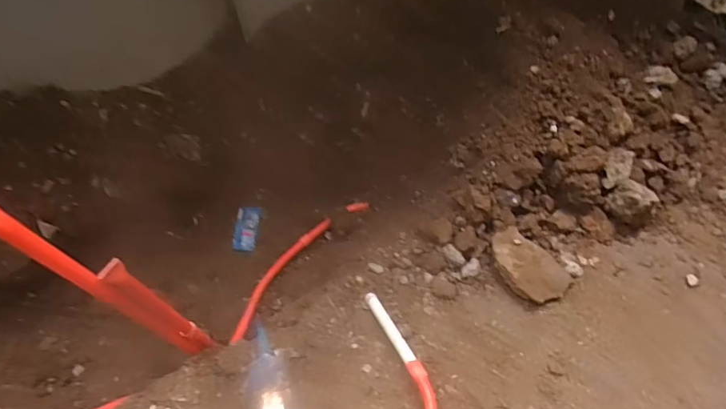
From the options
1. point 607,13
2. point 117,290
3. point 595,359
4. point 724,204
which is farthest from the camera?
point 607,13

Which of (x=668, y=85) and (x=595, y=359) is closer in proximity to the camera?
(x=595, y=359)

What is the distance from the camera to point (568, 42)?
0.974m

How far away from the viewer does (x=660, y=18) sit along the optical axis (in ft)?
3.799

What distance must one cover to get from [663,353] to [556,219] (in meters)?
0.291

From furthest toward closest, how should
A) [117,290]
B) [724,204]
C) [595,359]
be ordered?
1. [724,204]
2. [595,359]
3. [117,290]

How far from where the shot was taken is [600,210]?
3.076ft

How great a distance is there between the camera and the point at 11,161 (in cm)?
105.5

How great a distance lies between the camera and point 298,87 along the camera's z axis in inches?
44.11

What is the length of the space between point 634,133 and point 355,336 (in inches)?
28.24

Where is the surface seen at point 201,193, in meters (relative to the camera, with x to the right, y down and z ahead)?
(-0.405, -0.028, 1.156)

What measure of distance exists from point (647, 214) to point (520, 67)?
0.388 meters

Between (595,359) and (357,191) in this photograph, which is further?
(357,191)

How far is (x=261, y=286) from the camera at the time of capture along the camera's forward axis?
1.075 metres

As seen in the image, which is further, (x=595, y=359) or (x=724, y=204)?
(x=724, y=204)

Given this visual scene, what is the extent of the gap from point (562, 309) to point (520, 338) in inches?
4.07

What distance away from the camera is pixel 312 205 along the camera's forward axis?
3.837 feet

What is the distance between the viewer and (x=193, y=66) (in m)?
1.126

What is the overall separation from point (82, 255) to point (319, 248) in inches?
21.04

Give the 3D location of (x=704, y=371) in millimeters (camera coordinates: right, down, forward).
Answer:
(566, 277, 771)

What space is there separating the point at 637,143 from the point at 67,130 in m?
1.283

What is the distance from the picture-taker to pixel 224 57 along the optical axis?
1118 millimetres

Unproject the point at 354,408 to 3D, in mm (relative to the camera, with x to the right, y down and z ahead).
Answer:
(-14, 330, 746)
